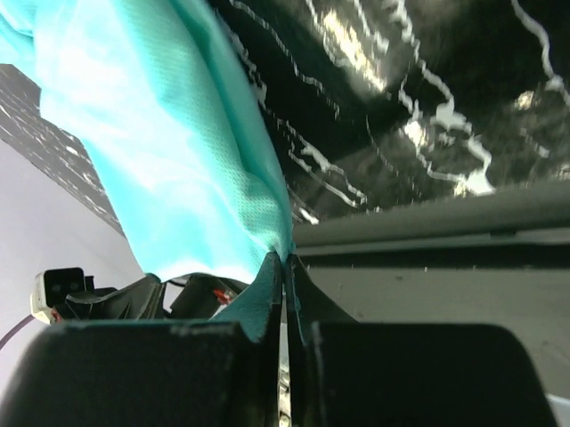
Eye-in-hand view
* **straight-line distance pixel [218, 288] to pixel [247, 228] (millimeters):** 397
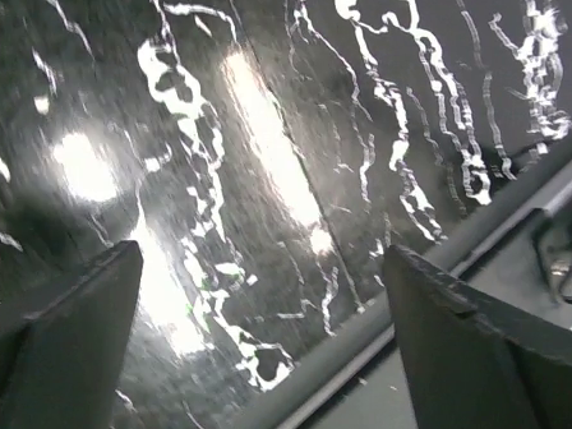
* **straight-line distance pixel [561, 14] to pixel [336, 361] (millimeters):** 349
